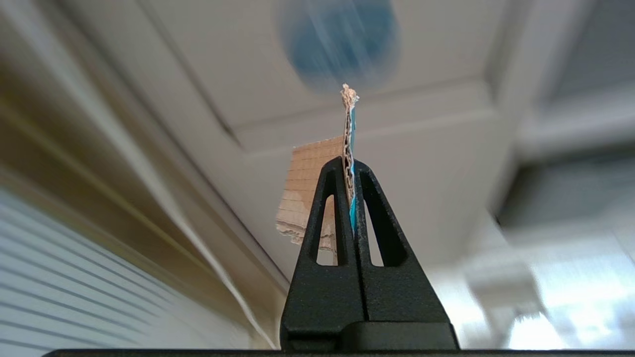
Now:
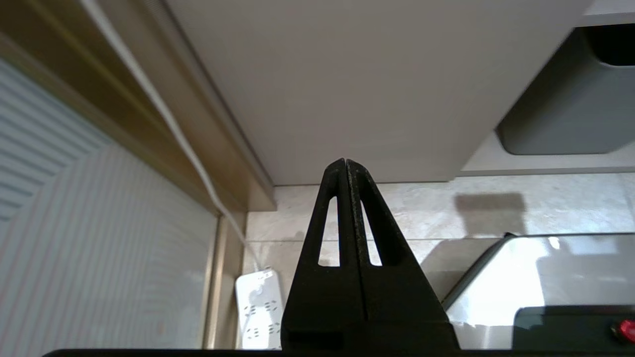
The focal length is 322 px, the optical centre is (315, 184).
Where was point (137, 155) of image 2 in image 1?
[185, 292]
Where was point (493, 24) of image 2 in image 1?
[455, 162]
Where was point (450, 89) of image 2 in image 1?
[436, 204]
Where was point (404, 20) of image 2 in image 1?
[386, 168]
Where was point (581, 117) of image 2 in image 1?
[562, 203]
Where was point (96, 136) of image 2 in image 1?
[157, 285]
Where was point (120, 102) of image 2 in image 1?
[174, 255]
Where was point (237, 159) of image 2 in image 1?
[265, 279]
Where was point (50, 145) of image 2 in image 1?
[128, 302]
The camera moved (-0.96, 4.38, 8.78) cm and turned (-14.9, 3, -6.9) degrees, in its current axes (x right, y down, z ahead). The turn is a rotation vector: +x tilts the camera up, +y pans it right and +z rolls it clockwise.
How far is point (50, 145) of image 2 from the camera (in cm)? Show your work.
Same point in image 1: (128, 302)
Lens distortion: small
Without the rotation = (128, 302) rotated by (14.9, -3, 6.9) degrees = (107, 193)
Disparity in x = 107 - 50 = 57 px
Pixels from centre = 107 - 315 = -208 px
Depth = (focal length * move right - pixels from centre * move ahead) / disparity = (322 * (-0.96) - (-208) * 8.78) / 57 = (-309.12 - (-1826.24)) / 57 = 1517.12 / 57 = 26.6 cm
